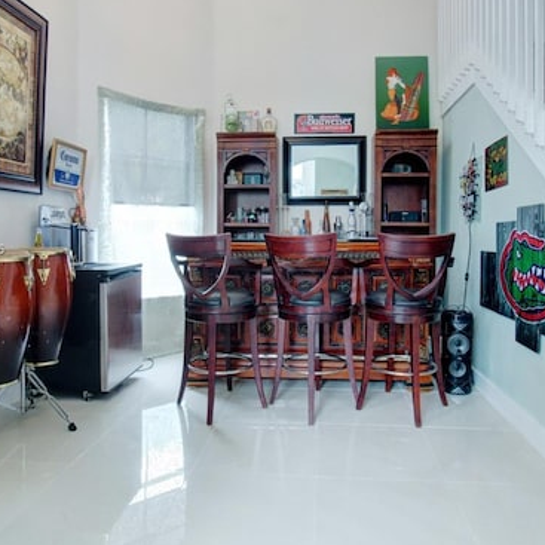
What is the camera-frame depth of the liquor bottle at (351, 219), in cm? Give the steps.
Edges: (352, 202), (351, 237)
Real size across the view ≈ 34.4 cm
Size in the image = sqrt((352 - 351)^2 + (237 - 202)^2) = 35 px
Focal length ≈ 390 px
Distance from the camera = focal length * real size / size in the image = 390 * 34.4 / 35 = 383.3 cm
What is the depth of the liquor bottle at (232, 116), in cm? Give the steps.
Edges: (231, 95), (231, 132)
Real size across the view ≈ 35.0 cm
Size in the image = 132 - 95 = 37 px
Distance from the camera = focal length * real size / size in the image = 390 * 35.0 / 37 = 368.9 cm
